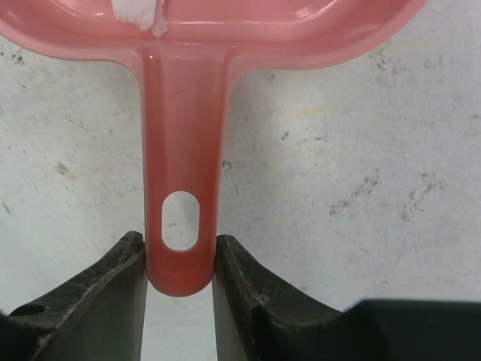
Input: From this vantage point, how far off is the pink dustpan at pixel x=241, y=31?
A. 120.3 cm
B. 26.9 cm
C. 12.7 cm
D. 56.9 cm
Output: C
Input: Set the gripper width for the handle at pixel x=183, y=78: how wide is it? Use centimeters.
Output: 2.5 cm
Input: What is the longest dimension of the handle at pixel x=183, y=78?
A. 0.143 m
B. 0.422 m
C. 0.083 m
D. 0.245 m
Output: C
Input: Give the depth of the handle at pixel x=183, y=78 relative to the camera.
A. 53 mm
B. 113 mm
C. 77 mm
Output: B
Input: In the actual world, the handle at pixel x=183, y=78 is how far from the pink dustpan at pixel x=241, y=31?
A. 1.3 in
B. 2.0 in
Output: A
